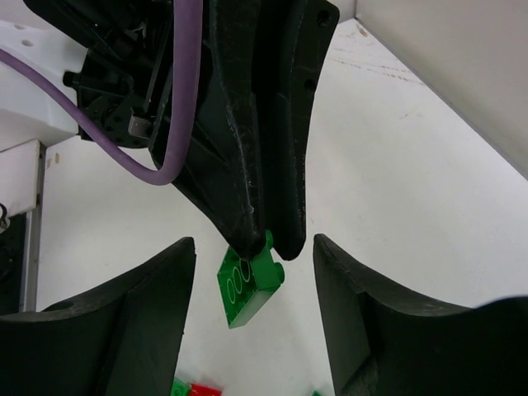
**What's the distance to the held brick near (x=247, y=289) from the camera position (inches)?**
Approximately 5.5 in.

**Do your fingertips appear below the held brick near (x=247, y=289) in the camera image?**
No.

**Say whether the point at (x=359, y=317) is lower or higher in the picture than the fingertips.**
Lower.

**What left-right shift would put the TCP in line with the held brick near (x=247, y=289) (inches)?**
0.1 in left.

